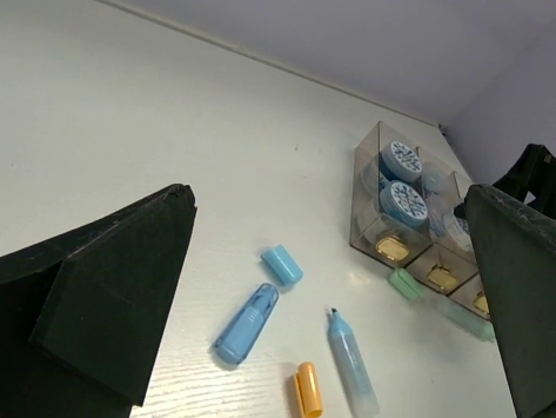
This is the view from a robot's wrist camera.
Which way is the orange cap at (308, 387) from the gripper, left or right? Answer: Left.
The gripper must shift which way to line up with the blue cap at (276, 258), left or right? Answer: Left.
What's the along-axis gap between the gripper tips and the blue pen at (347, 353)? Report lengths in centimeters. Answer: Approximately 3.4 cm.
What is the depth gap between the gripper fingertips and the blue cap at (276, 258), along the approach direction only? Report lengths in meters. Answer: Approximately 0.114 m.
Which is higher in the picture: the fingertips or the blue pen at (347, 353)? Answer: The fingertips.
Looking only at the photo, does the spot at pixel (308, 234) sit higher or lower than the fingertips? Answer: Lower.
